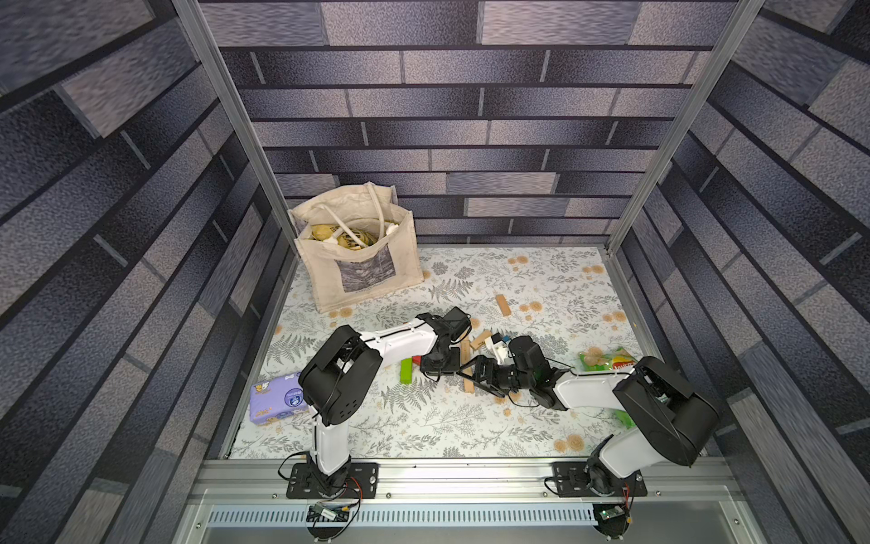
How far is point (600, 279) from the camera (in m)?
1.141
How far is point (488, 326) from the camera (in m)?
1.021
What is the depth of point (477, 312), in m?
1.054
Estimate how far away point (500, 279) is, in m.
1.142
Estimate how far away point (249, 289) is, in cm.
96.6
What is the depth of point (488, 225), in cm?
121.6
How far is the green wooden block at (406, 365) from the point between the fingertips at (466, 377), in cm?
16.9
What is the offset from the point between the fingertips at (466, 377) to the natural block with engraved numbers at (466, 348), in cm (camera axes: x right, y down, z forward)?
0.9, -5.6, 9.1
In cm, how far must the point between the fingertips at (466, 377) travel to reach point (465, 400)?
6.4
